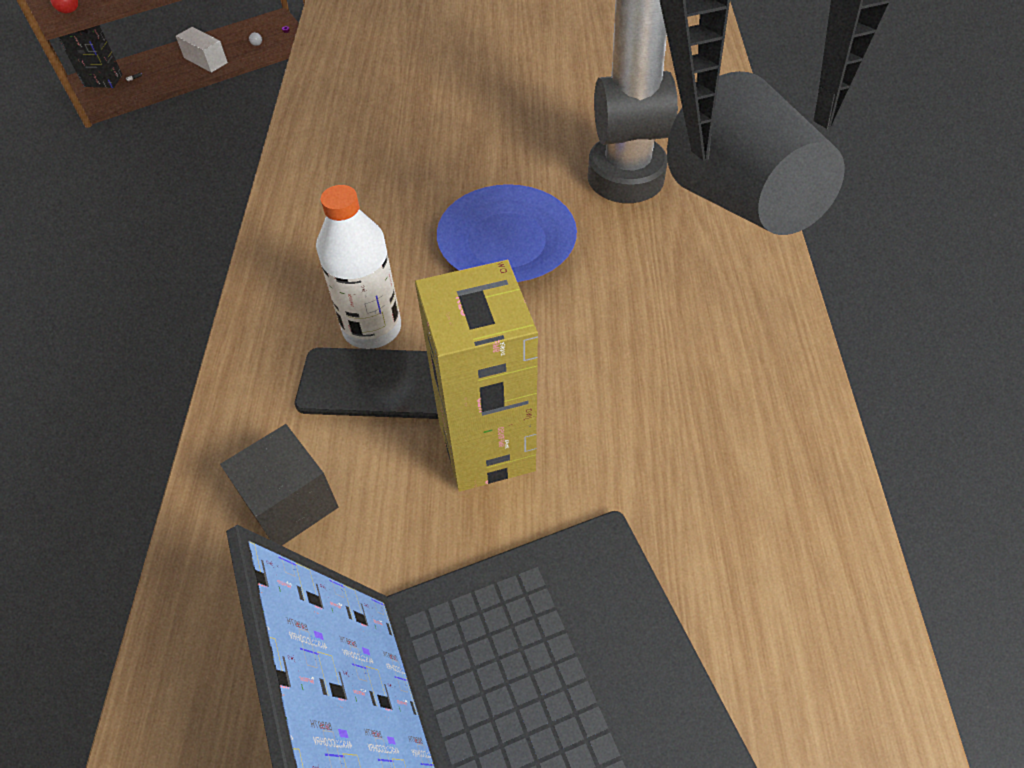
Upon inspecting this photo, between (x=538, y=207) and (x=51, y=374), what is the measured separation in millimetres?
1306

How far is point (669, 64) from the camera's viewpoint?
1.048 meters

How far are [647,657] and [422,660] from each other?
16.8 cm

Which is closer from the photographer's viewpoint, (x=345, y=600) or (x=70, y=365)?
(x=345, y=600)

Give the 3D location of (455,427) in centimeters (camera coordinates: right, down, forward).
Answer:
(-4.3, 3.3, 59.7)

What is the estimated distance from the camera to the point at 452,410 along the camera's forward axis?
578mm

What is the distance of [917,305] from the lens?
1743mm

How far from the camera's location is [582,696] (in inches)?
22.32

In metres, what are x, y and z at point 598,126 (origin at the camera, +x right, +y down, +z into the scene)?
(0.094, -0.281, 0.853)

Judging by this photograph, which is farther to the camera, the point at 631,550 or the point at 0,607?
the point at 0,607

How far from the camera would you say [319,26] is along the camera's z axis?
1.118 meters

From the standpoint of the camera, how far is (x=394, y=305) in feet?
2.481

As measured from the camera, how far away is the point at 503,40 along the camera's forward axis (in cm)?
108.9

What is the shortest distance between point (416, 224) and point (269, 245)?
0.534ft

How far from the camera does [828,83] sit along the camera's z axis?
51.8 centimetres

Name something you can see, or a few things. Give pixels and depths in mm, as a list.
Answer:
- cube (281, 485): 618 mm
- phone (366, 383): 739 mm

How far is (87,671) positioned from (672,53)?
1347 millimetres

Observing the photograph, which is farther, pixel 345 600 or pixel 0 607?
pixel 0 607
